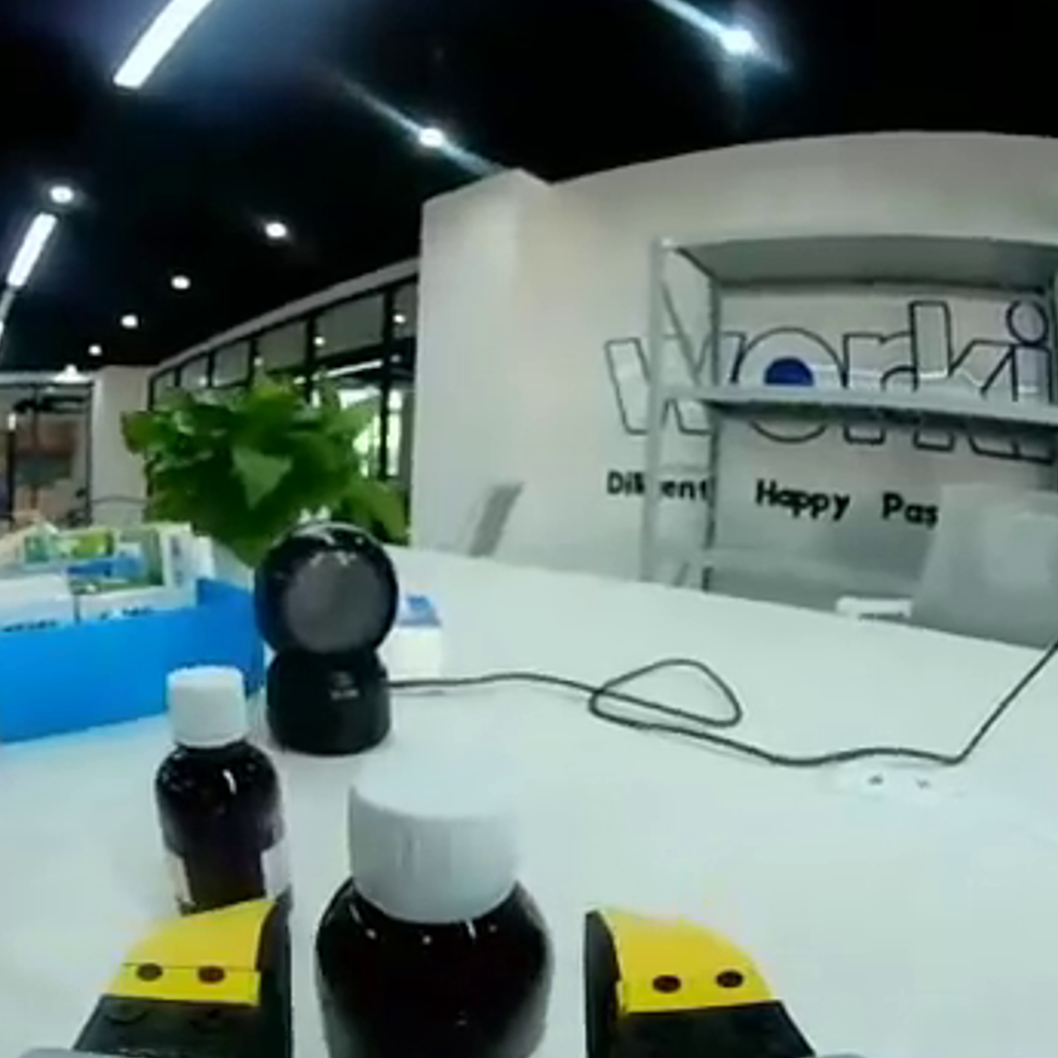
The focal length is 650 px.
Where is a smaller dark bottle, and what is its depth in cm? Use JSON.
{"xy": [216, 798], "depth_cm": 20.7}
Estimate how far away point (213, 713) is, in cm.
21.0
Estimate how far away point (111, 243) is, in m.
3.645
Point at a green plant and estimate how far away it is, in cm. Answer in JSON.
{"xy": [256, 458], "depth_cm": 68.6}
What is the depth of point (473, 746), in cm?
40.3
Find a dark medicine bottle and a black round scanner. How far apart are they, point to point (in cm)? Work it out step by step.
Dark medicine bottle: pixel (433, 1016), depth ≈ 9.6 cm
Black round scanner: pixel (323, 642), depth ≈ 38.0 cm
Gap across the image ≈ 8.9 cm
Depth gap = 38.0 - 9.6 = 28.4 cm
Straight-line distance = √(gap across the image² + depth gap²) = √(8.9² + 28.4²) = 29.8 cm
